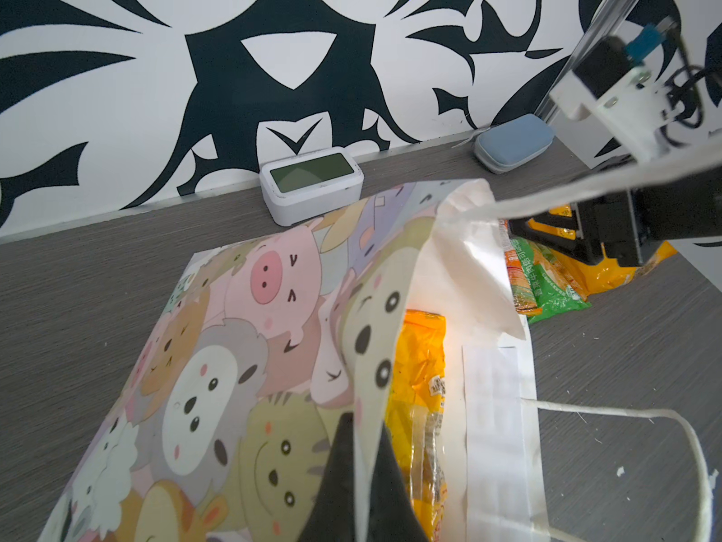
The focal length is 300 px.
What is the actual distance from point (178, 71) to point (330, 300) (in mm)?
355

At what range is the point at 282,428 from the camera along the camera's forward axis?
0.110 meters

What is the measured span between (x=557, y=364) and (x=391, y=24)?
46.6 centimetres

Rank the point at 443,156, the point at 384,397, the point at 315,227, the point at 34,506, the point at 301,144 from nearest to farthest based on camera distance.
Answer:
the point at 384,397, the point at 315,227, the point at 34,506, the point at 301,144, the point at 443,156

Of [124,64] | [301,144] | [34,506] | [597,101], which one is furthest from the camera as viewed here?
[301,144]

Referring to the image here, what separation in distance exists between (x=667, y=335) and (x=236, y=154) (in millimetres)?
656

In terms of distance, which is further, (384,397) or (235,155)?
(235,155)

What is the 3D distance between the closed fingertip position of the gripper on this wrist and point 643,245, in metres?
0.234

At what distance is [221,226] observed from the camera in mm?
403

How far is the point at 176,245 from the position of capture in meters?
0.378

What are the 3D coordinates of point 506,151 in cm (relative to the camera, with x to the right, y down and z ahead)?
(25.7, -19.7, 53.2)

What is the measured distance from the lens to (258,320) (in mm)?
148

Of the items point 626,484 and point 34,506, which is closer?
point 34,506

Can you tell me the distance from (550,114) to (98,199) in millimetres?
867

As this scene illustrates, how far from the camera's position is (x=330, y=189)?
15.97 inches

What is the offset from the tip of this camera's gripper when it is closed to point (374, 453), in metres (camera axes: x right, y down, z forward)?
(0.005, -0.006, -0.021)

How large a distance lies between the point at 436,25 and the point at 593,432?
0.529 metres

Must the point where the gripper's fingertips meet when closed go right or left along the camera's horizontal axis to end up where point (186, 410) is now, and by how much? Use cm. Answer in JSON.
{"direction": "left", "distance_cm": 8.4}

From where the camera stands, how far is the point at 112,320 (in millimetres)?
324

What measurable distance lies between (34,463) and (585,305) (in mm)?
584

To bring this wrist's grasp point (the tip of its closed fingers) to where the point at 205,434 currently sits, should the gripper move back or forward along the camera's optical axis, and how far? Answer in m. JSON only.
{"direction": "forward", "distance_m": 0.038}

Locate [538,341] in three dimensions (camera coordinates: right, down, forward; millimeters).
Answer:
(230, 85, 399)

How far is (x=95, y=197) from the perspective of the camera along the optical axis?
386 mm

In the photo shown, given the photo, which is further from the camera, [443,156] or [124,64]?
[443,156]

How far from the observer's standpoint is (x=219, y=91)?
0.360 meters

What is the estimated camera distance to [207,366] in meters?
0.156

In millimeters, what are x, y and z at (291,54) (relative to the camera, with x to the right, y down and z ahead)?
(-87, -252, 367)
